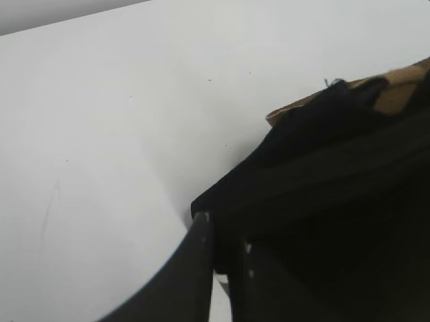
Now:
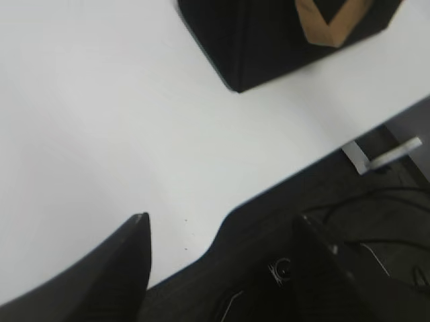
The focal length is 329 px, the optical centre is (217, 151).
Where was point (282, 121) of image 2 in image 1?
out of view
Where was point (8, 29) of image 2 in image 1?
out of view
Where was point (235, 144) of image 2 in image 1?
out of view
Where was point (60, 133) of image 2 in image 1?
out of view
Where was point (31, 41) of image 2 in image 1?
out of view
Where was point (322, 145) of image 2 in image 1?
out of view
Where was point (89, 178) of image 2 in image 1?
out of view
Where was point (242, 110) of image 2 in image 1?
out of view
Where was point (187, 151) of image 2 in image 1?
out of view
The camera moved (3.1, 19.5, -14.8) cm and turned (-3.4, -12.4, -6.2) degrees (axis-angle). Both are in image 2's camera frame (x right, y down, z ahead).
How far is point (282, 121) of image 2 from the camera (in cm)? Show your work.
In image 1: out of view, so can't triangulate
Depth by eye ≈ 39.9 cm
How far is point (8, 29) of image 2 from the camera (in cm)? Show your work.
In image 1: out of view, so can't triangulate
Depth by eye ≈ 41.4 cm
